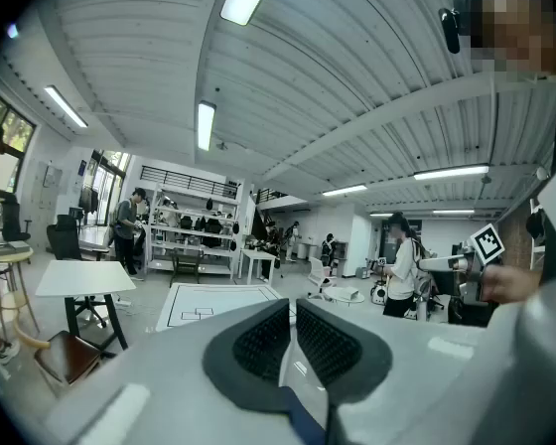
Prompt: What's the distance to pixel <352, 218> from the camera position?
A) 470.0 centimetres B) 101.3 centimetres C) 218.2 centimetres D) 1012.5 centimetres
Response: A)

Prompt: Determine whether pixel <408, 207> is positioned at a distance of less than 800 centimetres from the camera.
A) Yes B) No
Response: A)

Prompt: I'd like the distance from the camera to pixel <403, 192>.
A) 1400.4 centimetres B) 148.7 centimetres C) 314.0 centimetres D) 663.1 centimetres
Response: C)

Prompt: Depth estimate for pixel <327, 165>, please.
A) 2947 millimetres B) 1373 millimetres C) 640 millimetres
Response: A)

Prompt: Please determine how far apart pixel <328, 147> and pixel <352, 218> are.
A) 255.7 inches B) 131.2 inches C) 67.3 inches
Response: B)

